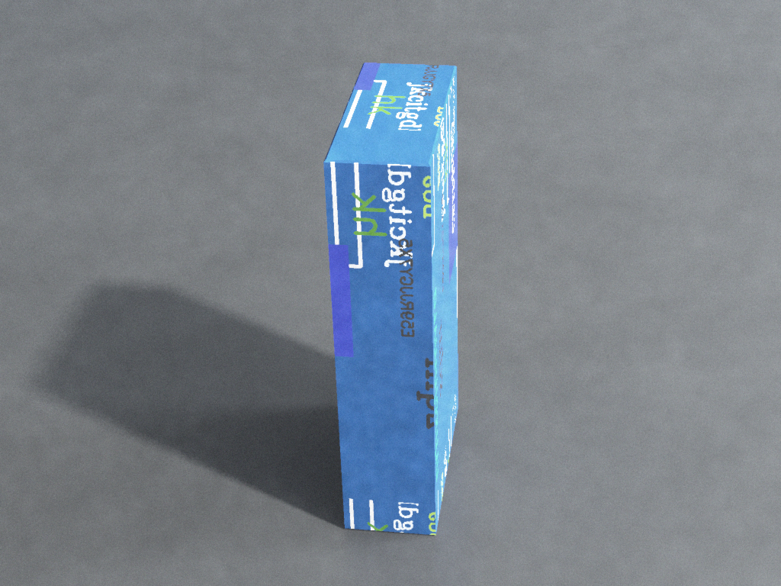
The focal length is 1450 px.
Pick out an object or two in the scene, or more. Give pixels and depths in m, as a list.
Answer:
- box (395,292): 0.552 m

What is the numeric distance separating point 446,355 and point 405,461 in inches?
2.05

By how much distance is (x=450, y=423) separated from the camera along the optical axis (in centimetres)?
65.4

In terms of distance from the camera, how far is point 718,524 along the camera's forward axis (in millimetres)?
616

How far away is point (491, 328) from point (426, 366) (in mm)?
184

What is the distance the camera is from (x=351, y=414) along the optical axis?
0.59 metres

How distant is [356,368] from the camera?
1.881 ft

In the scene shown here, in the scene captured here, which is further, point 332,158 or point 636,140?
point 636,140

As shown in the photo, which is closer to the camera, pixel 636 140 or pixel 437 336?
pixel 437 336

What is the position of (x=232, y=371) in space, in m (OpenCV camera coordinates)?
(-0.079, 0.039, 0.722)

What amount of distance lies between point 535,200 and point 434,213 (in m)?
0.33

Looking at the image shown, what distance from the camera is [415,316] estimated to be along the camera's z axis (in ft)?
1.82

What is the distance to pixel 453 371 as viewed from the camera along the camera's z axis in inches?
25.79

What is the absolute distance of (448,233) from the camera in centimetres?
59.7

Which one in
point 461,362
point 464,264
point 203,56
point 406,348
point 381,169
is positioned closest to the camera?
point 381,169

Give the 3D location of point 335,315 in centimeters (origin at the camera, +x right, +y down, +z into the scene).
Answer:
(-2.1, 0.9, 56.1)

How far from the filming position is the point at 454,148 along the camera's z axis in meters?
0.61

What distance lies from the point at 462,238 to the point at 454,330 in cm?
18.6
